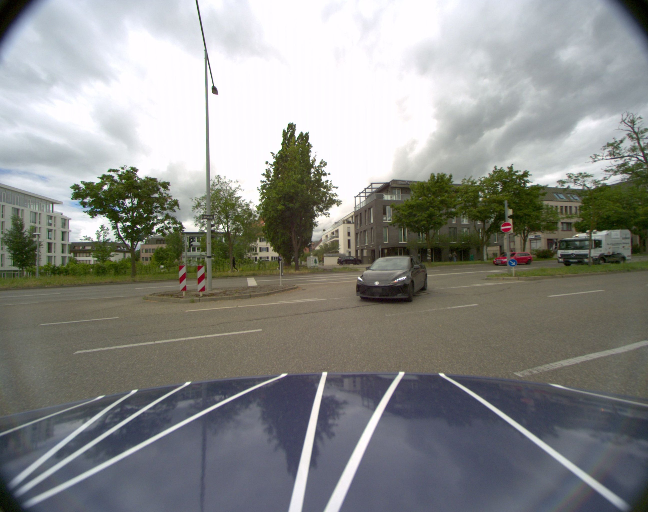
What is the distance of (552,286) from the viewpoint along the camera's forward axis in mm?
10058

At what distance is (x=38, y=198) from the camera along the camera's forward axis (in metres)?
56.7

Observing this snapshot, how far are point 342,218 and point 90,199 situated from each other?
52533mm

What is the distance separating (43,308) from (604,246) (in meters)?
35.8

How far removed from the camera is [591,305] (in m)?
6.59

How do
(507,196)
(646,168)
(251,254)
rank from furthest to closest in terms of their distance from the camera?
(251,254) > (507,196) > (646,168)

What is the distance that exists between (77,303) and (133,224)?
9.31 metres

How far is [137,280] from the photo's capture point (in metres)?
16.7

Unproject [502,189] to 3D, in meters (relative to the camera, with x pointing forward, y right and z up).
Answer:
(29.59, 23.06, 8.93)

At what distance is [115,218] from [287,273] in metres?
13.1

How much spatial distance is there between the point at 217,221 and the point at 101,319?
1387 centimetres

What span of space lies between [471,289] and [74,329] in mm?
13126

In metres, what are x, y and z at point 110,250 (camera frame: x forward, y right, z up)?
(27.36, -25.81, 0.93)

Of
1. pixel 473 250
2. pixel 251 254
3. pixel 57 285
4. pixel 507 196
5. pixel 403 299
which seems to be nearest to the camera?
pixel 403 299

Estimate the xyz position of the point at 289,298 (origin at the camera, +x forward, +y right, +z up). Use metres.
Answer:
(9.48, -1.49, -1.65)

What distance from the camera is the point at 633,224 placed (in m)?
38.7

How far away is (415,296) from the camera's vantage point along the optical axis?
27.6 feet

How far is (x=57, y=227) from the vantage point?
60.9 metres

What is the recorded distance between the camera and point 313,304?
8.14m

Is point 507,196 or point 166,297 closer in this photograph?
point 166,297

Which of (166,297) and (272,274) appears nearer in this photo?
(166,297)

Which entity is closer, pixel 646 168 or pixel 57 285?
pixel 57 285

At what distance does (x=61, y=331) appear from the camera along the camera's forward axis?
560 cm
